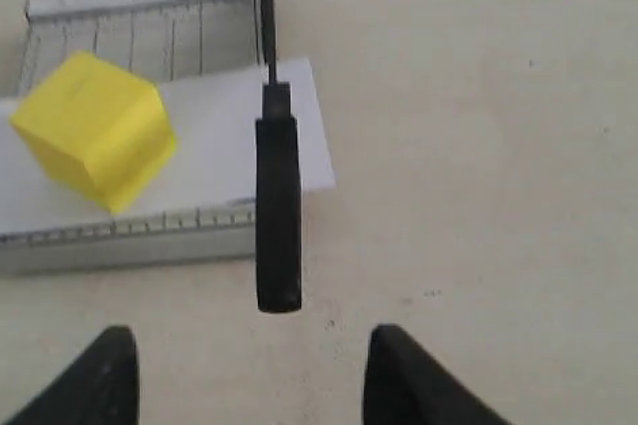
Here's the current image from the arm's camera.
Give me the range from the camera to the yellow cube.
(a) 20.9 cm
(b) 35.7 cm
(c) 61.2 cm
b
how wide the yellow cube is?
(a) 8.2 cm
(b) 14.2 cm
a
